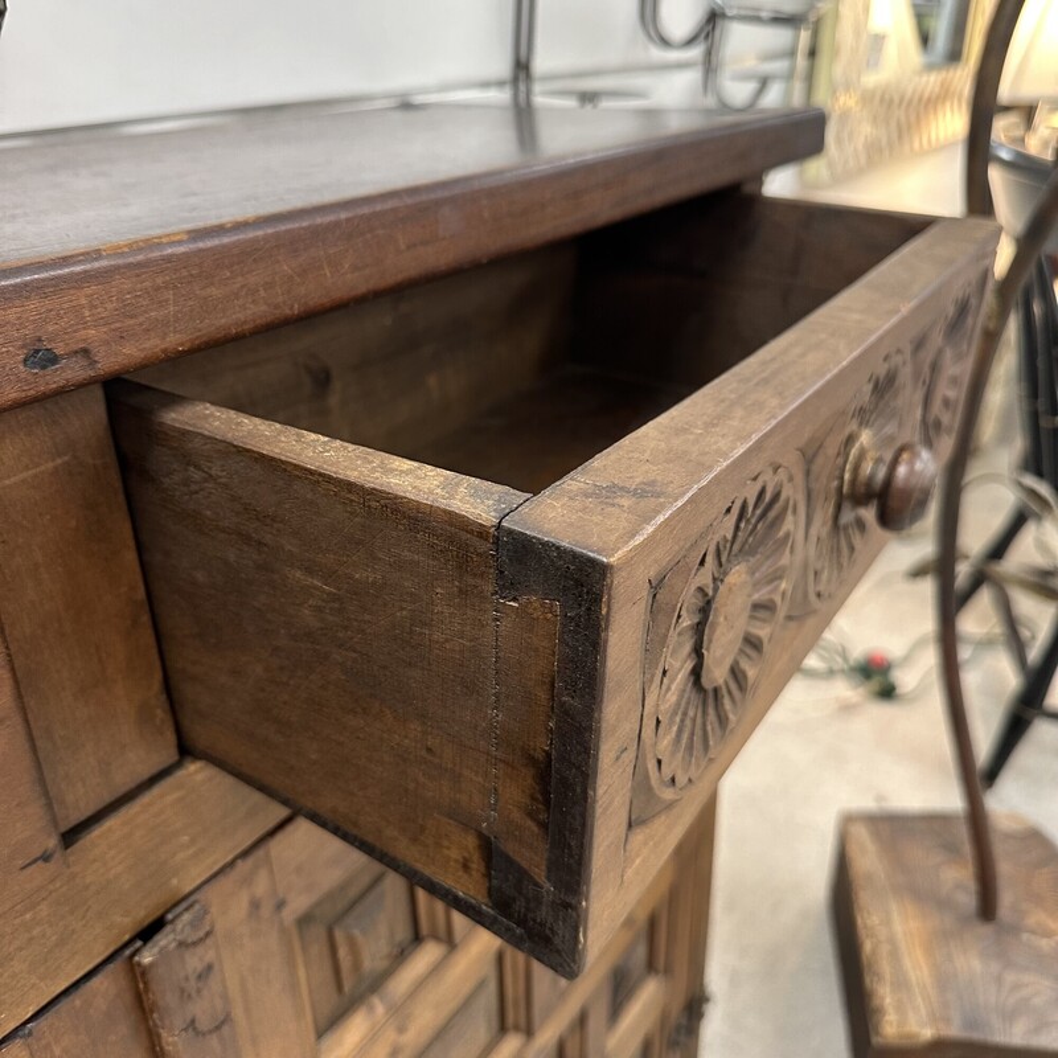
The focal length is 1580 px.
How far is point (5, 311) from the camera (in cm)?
45.5
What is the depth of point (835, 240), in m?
0.827
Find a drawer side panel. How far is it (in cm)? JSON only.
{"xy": [324, 620], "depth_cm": 50.7}
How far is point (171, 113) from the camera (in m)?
0.757
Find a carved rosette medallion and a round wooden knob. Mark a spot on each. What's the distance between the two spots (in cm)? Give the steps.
Carved rosette medallion: pixel (714, 634), depth: about 52.4 cm
Round wooden knob: pixel (898, 486), depth: about 63.7 cm
Difference in the image plane: about 10.2 cm
Depth difference = 63.7 - 52.4 = 11.3 cm
Total distance = sqrt(difference in the image plane^2 + depth difference^2) = sqrt(10.2^2 + 11.3^2) = 15.2 cm
